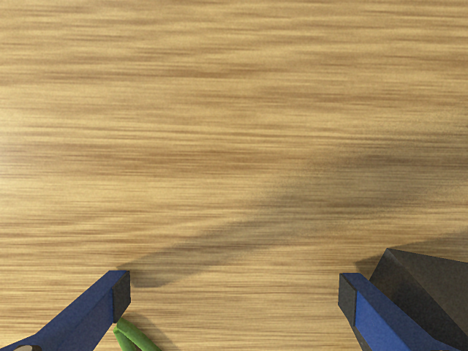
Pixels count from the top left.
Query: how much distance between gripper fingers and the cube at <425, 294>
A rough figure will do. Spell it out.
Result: Three inches.
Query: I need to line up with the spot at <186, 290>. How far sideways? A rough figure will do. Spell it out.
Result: One inch left.
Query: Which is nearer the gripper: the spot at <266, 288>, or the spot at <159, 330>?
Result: The spot at <266, 288>.
